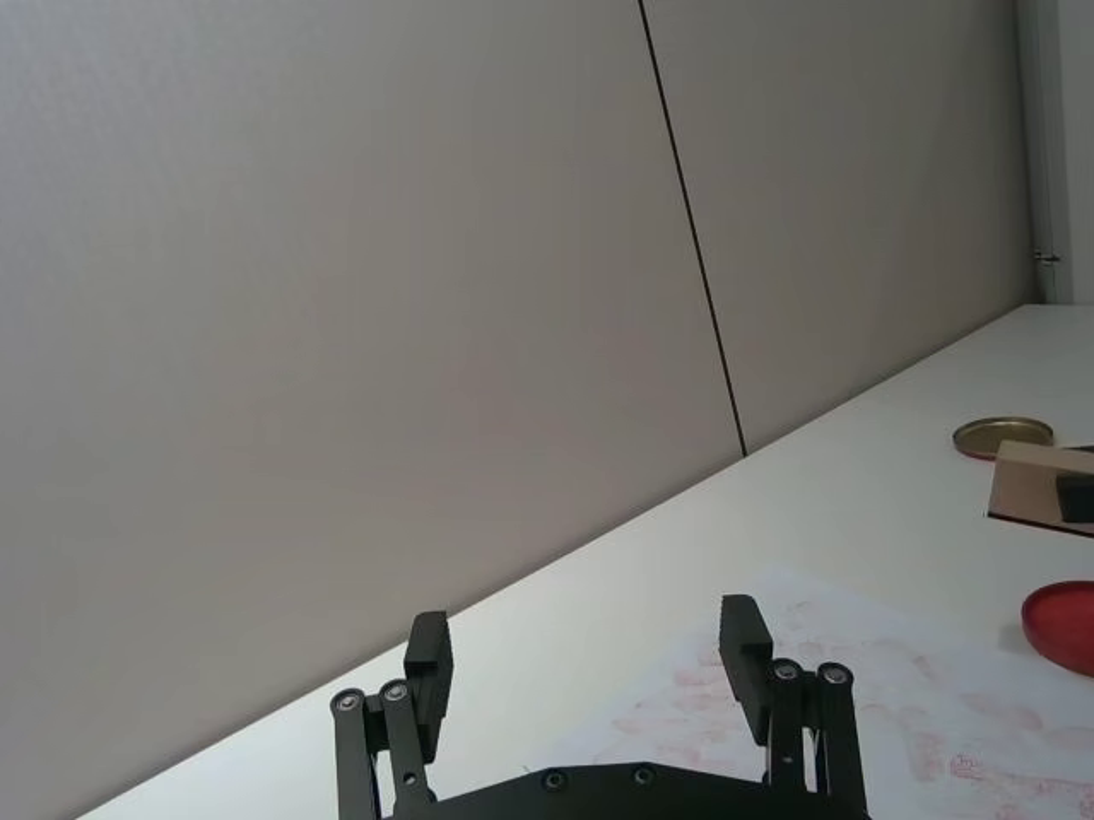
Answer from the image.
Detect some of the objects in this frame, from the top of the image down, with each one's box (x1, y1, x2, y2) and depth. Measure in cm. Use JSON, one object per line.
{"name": "gold metal lid", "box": [952, 417, 1055, 460], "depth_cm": 51.5}
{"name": "brown cardboard box", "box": [988, 441, 1094, 536], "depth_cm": 28.2}
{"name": "white paper sheet", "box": [537, 571, 1094, 820], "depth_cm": 29.4}

